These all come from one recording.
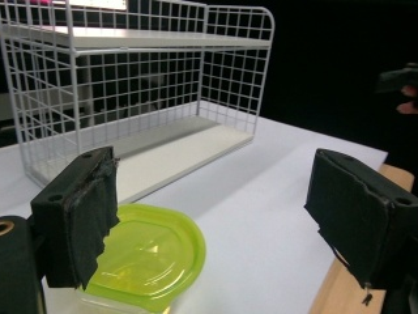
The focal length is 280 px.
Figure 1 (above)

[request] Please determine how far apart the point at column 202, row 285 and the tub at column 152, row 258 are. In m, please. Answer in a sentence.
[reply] Measured point to point, the point at column 202, row 285 and the tub at column 152, row 258 are 0.081 meters apart.
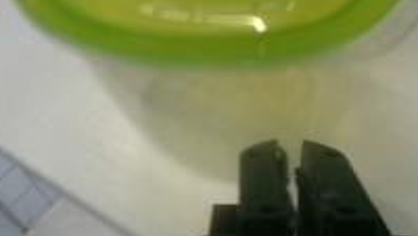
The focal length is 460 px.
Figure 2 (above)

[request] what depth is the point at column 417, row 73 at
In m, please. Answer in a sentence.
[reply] The distance from the camera to the point at column 417, row 73 is 0.160 meters.
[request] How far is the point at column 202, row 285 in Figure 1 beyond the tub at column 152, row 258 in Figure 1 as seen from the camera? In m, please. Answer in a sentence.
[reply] How much farther the point at column 202, row 285 in Figure 1 is than the tub at column 152, row 258 in Figure 1 from the camera: 0.057 meters.
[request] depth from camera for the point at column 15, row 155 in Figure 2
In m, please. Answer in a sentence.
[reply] The camera sees the point at column 15, row 155 in Figure 2 at a depth of 0.159 meters.
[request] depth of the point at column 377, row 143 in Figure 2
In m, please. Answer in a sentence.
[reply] The point at column 377, row 143 in Figure 2 sits 0.137 meters from the camera.
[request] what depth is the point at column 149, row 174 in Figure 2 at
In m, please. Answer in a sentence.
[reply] The point at column 149, row 174 in Figure 2 is at a depth of 0.146 meters.
